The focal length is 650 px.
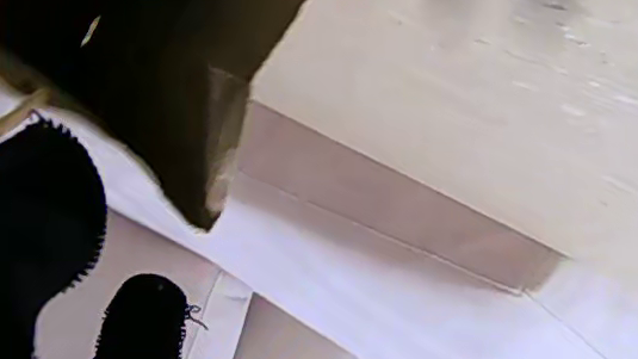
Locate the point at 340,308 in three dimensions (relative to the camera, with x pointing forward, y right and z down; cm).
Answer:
(52.8, 1.4, 10.2)

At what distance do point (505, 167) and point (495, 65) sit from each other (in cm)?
9.8

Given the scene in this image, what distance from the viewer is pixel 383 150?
0.443m

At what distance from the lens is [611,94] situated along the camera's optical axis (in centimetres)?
26.2

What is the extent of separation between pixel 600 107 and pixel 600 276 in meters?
0.204

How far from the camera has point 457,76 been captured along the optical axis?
310 millimetres

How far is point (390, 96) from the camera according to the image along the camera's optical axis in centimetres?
36.5

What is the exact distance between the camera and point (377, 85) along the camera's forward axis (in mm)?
360

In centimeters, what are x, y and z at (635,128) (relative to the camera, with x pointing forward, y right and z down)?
(27.6, 11.4, -1.8)

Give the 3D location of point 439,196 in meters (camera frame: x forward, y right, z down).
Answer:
(0.468, 0.076, 0.012)

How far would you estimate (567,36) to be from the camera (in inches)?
9.64

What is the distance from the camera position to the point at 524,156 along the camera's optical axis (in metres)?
0.346

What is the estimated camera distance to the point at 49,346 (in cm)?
51.6

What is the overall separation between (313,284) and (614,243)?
218mm

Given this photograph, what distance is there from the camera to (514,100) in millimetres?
302
